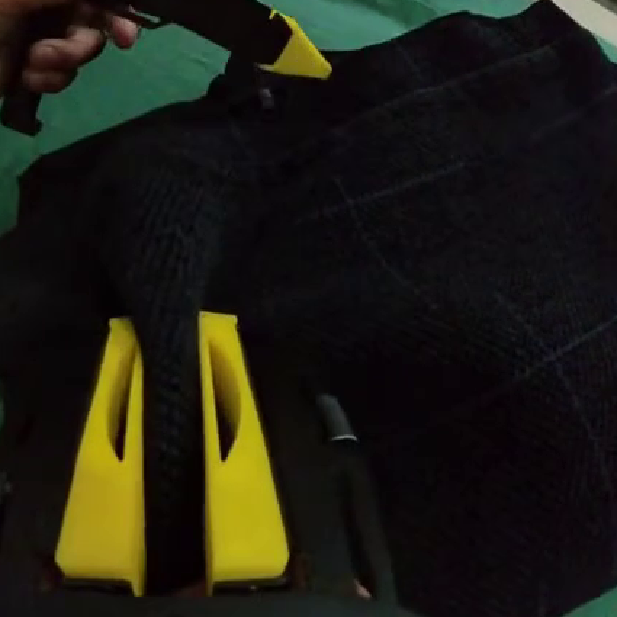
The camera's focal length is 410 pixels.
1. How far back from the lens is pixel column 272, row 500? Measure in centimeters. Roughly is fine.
7cm
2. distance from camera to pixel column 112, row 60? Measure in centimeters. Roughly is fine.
40cm
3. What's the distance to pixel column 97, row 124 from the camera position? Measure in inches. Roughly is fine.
13in
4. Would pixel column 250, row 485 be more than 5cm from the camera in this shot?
Yes
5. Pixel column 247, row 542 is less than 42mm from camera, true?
No
